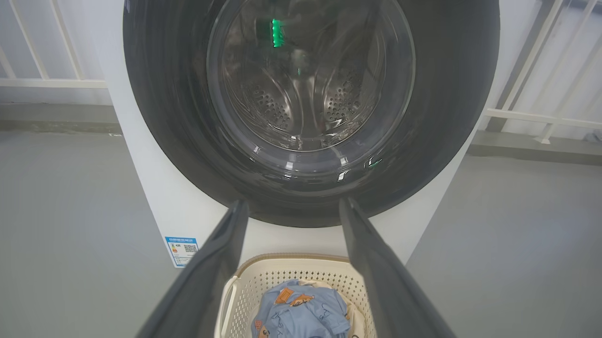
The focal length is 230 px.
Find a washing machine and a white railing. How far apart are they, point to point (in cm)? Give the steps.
Washing machine: pixel (299, 103), depth ≈ 40.1 cm
White railing: pixel (80, 82), depth ≈ 97.4 cm
Difference across the image ≈ 98.7 cm
Depth difference = 97.4 − 40.1 = 57.3 cm
Straight-line distance = √(difference across the image² + depth difference²) = √(98.7² + 57.3²) = 114.1 cm
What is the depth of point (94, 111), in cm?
106.7
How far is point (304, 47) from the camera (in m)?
0.344
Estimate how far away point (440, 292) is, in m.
0.565
